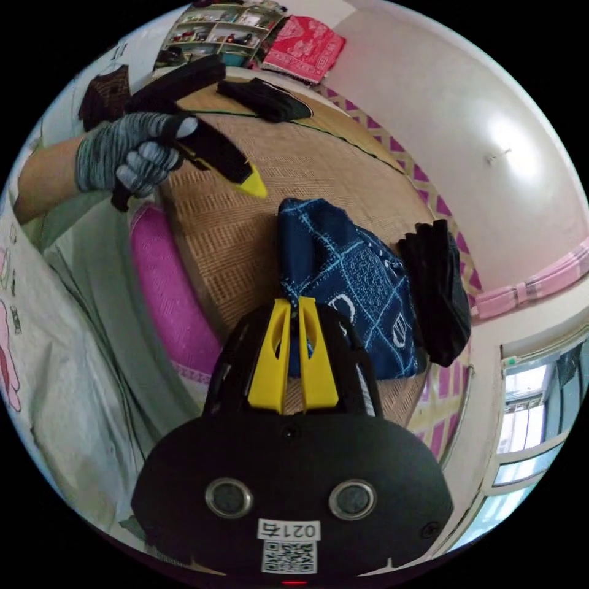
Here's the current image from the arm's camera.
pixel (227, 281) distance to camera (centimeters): 19.6
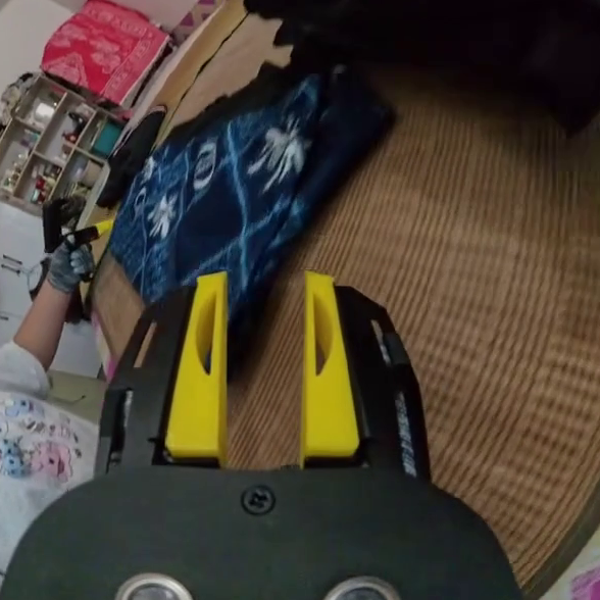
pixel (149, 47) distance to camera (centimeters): 185.5
